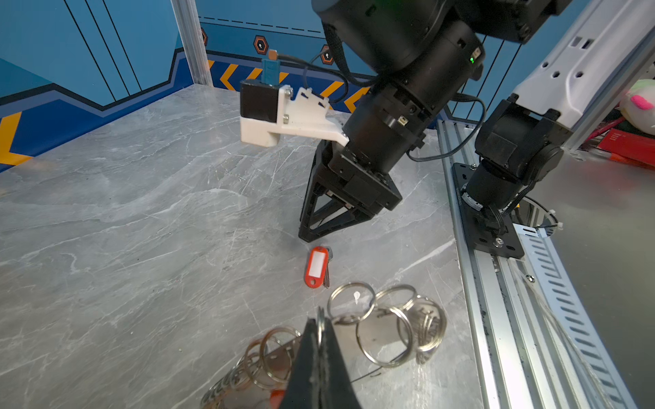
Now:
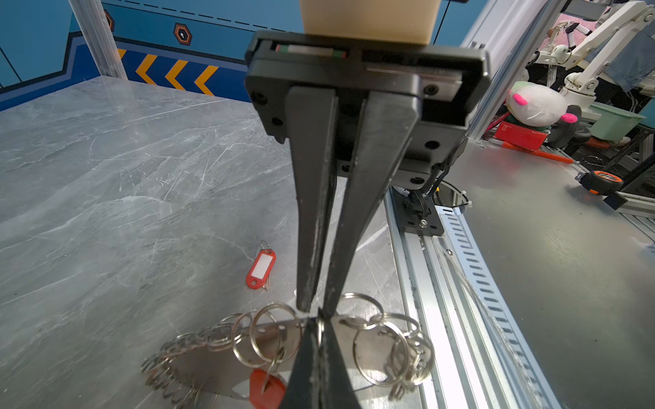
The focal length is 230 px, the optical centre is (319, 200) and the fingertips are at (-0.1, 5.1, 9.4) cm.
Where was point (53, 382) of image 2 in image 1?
[162, 334]
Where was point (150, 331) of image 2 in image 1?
[230, 307]
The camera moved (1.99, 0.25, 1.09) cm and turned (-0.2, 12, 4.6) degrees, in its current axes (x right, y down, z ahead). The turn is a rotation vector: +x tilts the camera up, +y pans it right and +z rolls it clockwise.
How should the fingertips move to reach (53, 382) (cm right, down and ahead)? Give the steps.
In image 1: (162, 334)
Lens distortion: small
Without the rotation = (162, 334) rotated by (0.2, -12, -4.6) degrees = (93, 375)
Parallax in x = 93 - 53 = 40 px
Pixels from centre = 93 - 319 = -226 px
Depth = (focal length * move right - pixels from centre * move ahead) / parallax = (230 * 1.99 - (-226) * 1.09) / 40 = (457.7 - (-246.34)) / 40 = 704.04 / 40 = 17.6 cm
Right of the camera ≈ -20.4 cm
Down from the camera ≈ 13.2 cm
From the fingertips = (right, down, depth) - fingertips = (-20.4, 13.2, 17.6) - (-0.1, 5.1, 9.4) = (-20.3, 8.1, 8.2) cm
Would closing now pinch that exact spot? no
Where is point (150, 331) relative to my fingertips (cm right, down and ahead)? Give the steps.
In image 1: (230, 307)
Lens distortion: small
Without the rotation = (230, 307) rotated by (0.2, -12, -4.6) degrees = (179, 327)
Parallax in x = 179 - 150 = 29 px
Pixels from centre = 179 - 319 = -140 px
Depth = (focal length * move right - pixels from centre * move ahead) / parallax = (230 * 1.99 - (-140) * 1.09) / 29 = (457.7 - (-152.6)) / 29 = 610.3 / 29 = 21.0 cm
Right of the camera ≈ -15.4 cm
Down from the camera ≈ 11.2 cm
From the fingertips = (right, down, depth) - fingertips = (-15.4, 11.2, 21.0) - (-0.1, 5.1, 9.4) = (-15.3, 6.1, 11.6) cm
Would closing now pinch that exact spot? no
